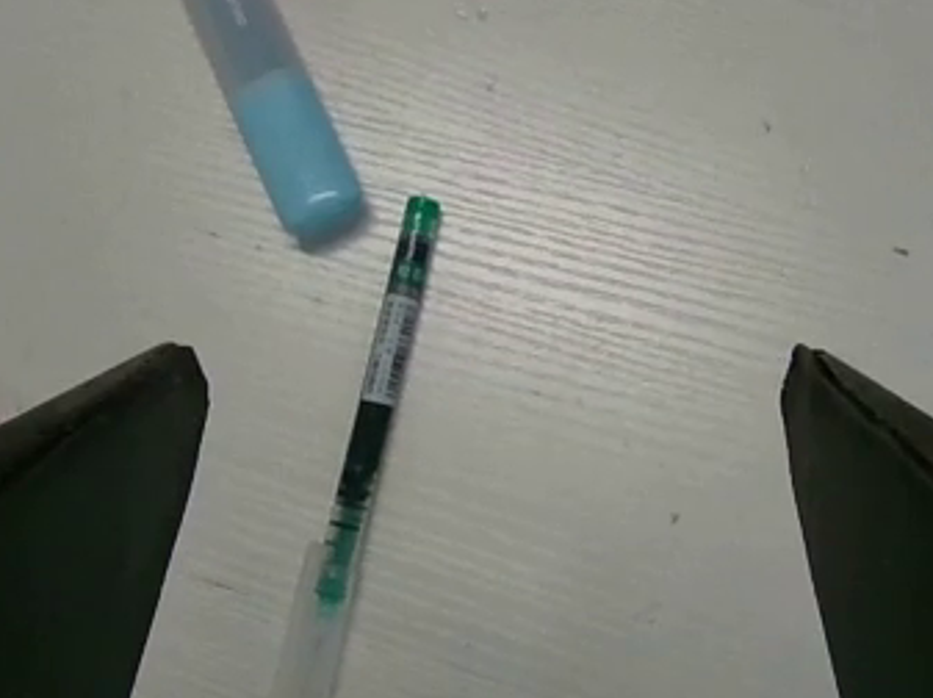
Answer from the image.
Looking down the gripper's axis, how far ahead of the tips is the green pen seen at <383, 375>?

7.9 centimetres more.

Relative to where the hand is now, is the green pen seen at <383, 375> left or right?

Left, no doubt.

